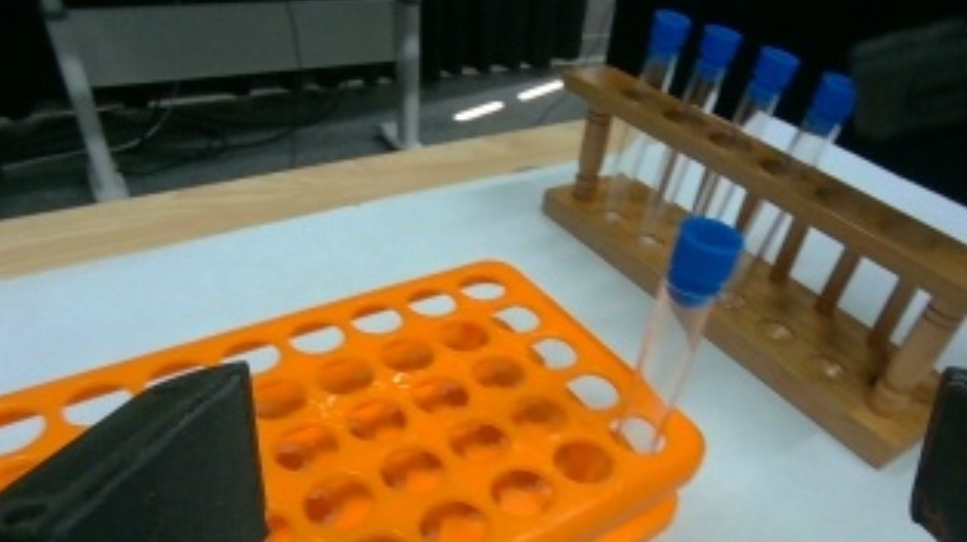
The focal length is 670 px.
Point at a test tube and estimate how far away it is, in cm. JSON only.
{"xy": [706, 247], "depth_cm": 16.1}
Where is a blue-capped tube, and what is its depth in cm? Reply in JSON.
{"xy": [722, 41], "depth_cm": 30.0}
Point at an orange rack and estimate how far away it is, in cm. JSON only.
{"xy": [463, 494], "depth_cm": 18.5}
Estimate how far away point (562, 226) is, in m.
0.401
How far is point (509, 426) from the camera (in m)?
0.206
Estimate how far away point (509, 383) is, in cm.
23.1
